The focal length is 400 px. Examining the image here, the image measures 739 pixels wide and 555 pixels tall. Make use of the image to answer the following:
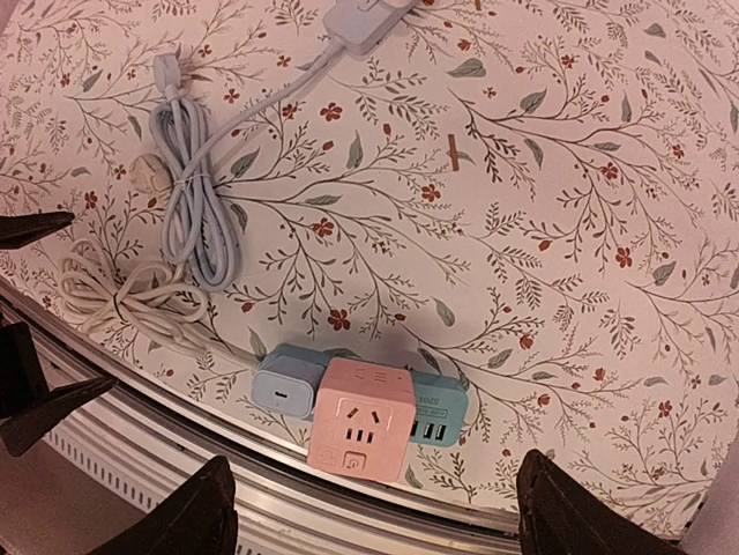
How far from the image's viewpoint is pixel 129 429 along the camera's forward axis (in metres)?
0.33

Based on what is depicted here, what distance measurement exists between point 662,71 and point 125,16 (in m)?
0.57

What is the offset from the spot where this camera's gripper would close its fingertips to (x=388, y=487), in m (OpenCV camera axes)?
(0.016, 0.152, 0.249)

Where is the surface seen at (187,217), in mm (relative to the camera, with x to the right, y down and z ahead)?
(-152, -47, 300)

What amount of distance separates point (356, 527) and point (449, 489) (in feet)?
0.32

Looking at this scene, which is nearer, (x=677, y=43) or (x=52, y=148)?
(x=677, y=43)

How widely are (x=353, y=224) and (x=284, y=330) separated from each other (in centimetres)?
10.2

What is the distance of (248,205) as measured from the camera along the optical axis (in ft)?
1.02

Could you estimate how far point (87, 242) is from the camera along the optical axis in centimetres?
32.4

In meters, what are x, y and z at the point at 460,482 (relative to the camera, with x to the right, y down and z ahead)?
(0.079, 0.185, 0.313)

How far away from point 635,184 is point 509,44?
0.546ft

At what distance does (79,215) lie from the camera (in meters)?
0.32

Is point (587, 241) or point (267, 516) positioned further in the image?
point (267, 516)

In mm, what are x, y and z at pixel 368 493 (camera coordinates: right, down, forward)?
(-2, 207, 336)

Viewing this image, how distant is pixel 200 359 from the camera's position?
0.32 m

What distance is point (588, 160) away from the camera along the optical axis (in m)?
0.29

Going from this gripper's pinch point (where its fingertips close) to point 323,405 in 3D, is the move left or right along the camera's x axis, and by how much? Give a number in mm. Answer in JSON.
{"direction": "left", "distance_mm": 29}

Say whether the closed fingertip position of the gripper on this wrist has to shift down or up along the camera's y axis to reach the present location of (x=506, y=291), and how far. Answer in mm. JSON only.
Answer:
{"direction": "up", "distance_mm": 39}

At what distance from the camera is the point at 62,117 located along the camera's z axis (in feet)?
1.05

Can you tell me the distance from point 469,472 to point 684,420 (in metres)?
0.24

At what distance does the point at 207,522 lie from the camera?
2.94 inches

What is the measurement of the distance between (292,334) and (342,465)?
0.12 metres

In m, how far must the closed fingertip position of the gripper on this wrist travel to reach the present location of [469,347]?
0.23

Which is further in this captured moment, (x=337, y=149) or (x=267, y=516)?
(x=267, y=516)

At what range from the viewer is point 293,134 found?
0.31 meters
